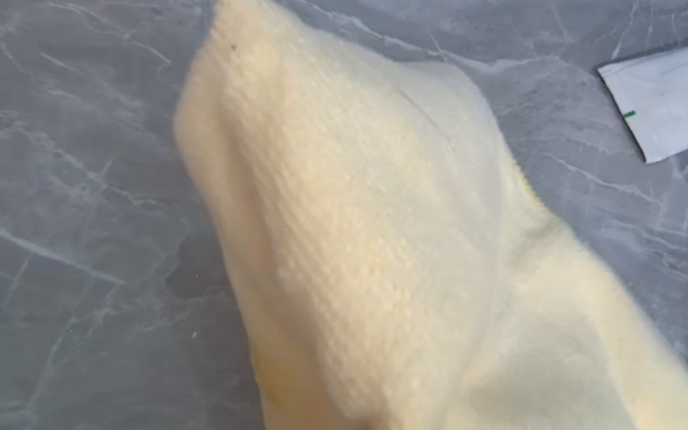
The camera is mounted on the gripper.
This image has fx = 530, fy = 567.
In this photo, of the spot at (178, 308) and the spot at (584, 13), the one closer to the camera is the spot at (178, 308).
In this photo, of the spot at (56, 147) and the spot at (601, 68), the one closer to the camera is the spot at (56, 147).
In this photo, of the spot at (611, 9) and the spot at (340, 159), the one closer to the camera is the spot at (340, 159).
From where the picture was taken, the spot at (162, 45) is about 0.231 m away.
